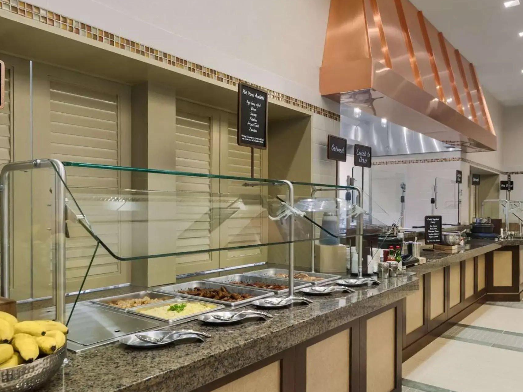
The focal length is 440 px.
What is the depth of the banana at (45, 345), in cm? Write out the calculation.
Opposite edges: (35, 340), (56, 340)
Real size ≈ 5.3 cm
Size in the image = 56 - 35 = 21 px
Distance from the camera = focal length × real size / size in the image = 440 × 5.3 / 21 = 111.0 cm
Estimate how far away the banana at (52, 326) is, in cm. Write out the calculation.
Opposite edges: (39, 324), (67, 327)
Real size ≈ 8.1 cm
Size in the image = √((67 - 39)² + (327 - 324)²) = 28 px
Distance from the camera = focal length × real size / size in the image = 440 × 8.1 / 28 = 127.3 cm
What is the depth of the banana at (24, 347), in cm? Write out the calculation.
Opposite edges: (16, 333), (36, 359)
Real size ≈ 7.8 cm
Size in the image = √((36 - 16)² + (359 - 333)²) = 33 px
Distance from the camera = focal length × real size / size in the image = 440 × 7.8 / 33 = 104.0 cm
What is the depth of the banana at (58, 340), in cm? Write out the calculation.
Opposite edges: (47, 331), (61, 347)
Real size ≈ 5.8 cm
Size in the image = √((61 - 47)² + (347 - 331)²) = 21 px
Distance from the camera = focal length × real size / size in the image = 440 × 5.8 / 21 = 121.5 cm
